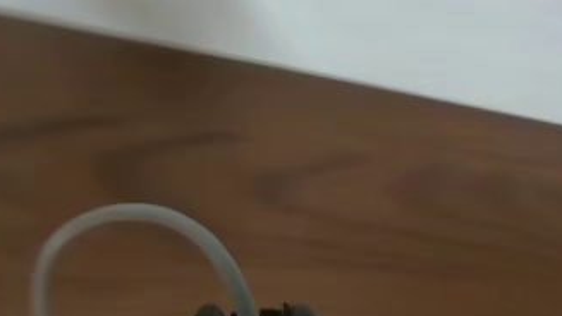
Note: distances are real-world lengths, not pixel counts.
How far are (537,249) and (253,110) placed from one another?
284 millimetres

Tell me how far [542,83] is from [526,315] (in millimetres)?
200

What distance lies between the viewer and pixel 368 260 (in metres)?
0.425

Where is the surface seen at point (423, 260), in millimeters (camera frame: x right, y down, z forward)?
(111, 80, 446)

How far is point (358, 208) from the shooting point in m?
0.437

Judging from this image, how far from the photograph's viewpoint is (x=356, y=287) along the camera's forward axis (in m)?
0.412

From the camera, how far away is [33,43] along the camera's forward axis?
37.1 cm

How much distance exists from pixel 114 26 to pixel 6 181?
0.134 metres

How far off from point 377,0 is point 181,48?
0.488 ft

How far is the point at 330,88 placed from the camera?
0.469m

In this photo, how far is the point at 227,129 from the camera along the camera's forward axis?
1.353 ft

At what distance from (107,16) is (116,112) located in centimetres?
6.9

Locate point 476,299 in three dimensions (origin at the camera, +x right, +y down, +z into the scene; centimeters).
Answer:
(15.6, 11.3, 45.4)

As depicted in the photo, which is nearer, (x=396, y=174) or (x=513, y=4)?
(x=513, y=4)

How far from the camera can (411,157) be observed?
18.85 inches

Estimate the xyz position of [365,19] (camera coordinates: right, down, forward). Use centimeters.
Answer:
(6.0, -10.0, 40.4)

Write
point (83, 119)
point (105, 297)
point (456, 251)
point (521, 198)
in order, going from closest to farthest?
1. point (105, 297)
2. point (83, 119)
3. point (456, 251)
4. point (521, 198)

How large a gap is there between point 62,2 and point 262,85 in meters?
0.158

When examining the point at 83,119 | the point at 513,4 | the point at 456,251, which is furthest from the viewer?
the point at 456,251

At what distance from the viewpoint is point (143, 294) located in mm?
345

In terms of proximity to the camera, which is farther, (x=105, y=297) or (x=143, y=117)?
(x=143, y=117)

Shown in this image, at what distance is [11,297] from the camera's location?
0.313 metres
